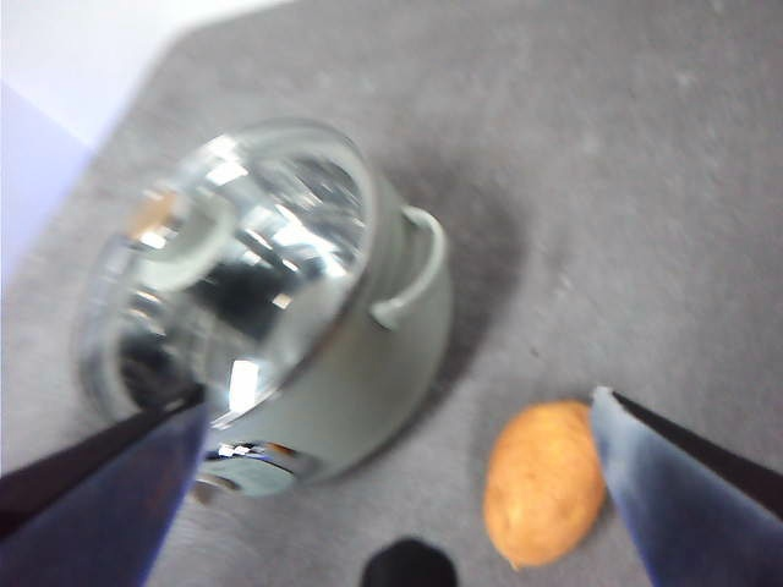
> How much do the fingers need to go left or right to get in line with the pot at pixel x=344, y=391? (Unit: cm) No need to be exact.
3 centimeters left
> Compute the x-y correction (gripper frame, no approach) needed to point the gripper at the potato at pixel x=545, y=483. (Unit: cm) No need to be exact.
7 centimeters right and 12 centimeters down
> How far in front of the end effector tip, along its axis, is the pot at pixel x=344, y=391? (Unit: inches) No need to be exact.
6 inches
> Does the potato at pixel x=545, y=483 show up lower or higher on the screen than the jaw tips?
lower
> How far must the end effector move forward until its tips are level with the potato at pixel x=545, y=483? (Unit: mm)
110 millimeters
